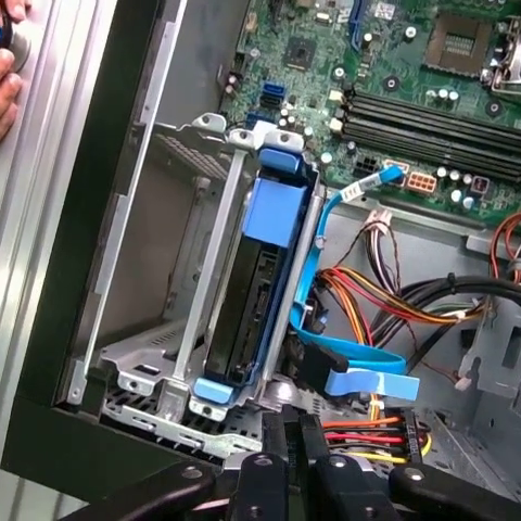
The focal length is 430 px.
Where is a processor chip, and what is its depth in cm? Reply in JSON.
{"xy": [459, 40], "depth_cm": 31.4}
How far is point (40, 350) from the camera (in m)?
0.188
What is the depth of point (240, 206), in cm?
20.2
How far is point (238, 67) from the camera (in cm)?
32.9
